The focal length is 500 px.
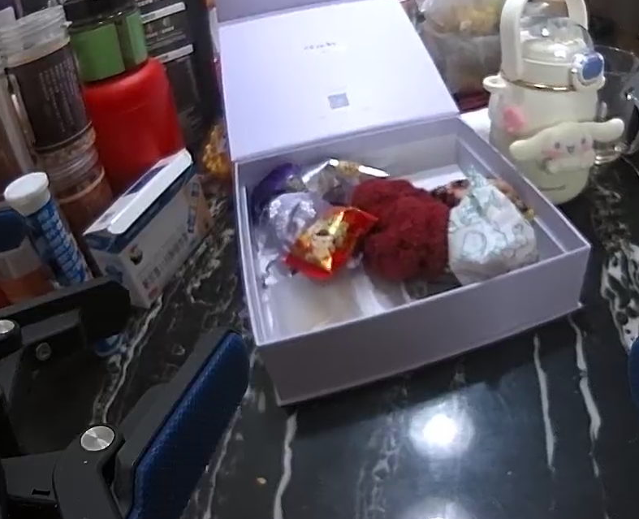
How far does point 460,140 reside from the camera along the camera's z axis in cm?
46.1

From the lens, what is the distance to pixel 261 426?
0.307m

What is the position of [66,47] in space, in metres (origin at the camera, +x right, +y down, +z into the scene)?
(-0.210, -0.153, 0.335)

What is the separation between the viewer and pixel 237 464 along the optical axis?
0.942 feet

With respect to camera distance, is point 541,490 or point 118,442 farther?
point 541,490

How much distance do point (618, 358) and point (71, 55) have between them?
461 mm

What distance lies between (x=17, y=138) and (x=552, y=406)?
41.5 centimetres

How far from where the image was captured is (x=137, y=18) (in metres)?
0.392

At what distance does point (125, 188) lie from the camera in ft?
1.463

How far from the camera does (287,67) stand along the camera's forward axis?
49.6cm

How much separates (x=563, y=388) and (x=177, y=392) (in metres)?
0.260

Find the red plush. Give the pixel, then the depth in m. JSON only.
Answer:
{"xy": [405, 231], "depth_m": 0.328}

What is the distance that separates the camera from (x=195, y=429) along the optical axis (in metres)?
0.099

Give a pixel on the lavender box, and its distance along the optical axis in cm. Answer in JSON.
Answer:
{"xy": [433, 333], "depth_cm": 30.2}

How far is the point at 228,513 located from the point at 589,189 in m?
0.412

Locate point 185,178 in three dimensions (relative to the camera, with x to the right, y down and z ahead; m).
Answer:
(-0.119, -0.067, 0.425)

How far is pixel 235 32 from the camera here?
53.2 centimetres

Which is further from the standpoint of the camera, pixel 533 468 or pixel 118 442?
pixel 533 468
